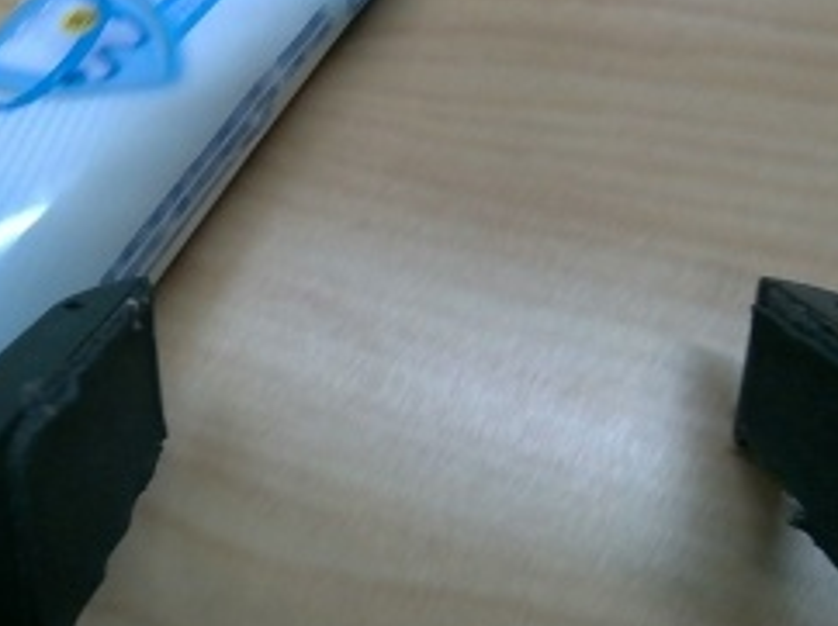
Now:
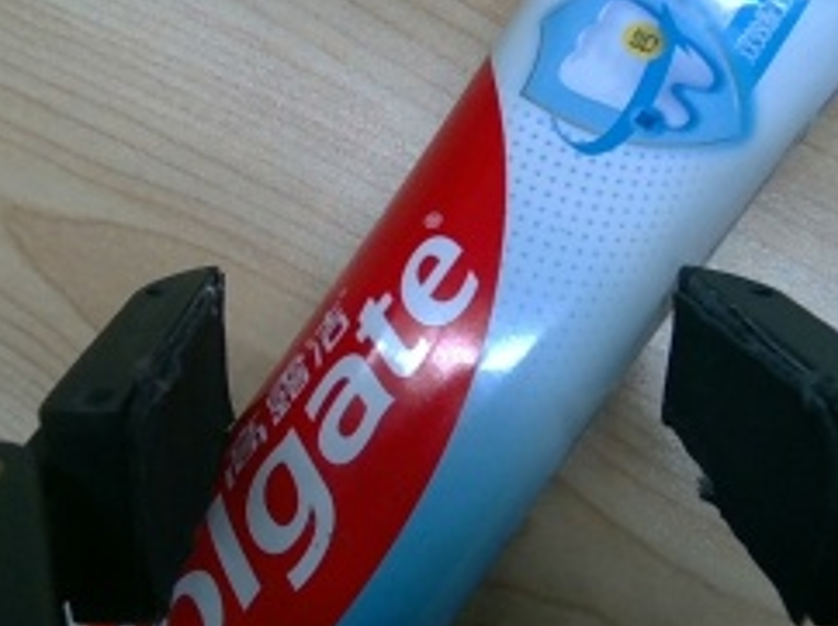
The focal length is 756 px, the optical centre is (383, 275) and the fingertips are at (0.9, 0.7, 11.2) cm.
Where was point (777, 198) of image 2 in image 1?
[301, 163]
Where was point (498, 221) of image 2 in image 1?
out of view
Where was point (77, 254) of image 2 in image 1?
out of view
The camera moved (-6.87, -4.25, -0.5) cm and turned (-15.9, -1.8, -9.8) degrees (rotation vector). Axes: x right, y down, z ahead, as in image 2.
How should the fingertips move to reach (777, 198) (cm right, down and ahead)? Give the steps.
In image 1: (301, 163)
Lens distortion: small
With the camera's turn undone = (301, 163) rotated by (15.9, 1.8, 9.8) degrees = (360, -77)
Shift in x = 360 - 777 = -417 px
Pixels from centre = 360 - 383 = -23 px
Depth = (focal length × move right - pixels from centre × move ahead) / shift = (756 × (-6.87) - (-23) × (-0.5)) / (-417) = (-5193.72 - 11.5) / (-417) = -5205.22 / (-417) = 12.5 cm
Right of the camera = (x - centre x) × depth / focal length = (777 - 383) × 12.5 / 756 = 6.5 cm
Down from the camera = (y - centre y) × depth / focal length = (198 - 275) × 12.5 / 756 = -1.3 cm
From the fingertips = (right, down, depth) - fingertips = (6.5, -1.3, 12.5) - (0.9, 0.7, 11.2) = (5.6, -2.0, 1.3) cm
If I closed now, would that point be between the fingertips? no
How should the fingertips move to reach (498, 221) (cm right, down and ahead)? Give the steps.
In image 1: out of view, so can't triangulate
Depth ≈ 9.6 cm
Right of the camera = (x - centre x) × depth / focal length = (498 - 383) × 9.6 / 756 = 1.5 cm
Down from the camera = (y - centre y) × depth / focal length = (221 - 275) × 9.6 / 756 = -0.7 cm
From the fingertips = (right, down, depth) - fingertips = (1.5, -0.7, 9.6) - (0.9, 0.7, 11.2) = (0.6, -1.4, -1.6) cm
If I closed now, would that point be between the fingertips? maybe
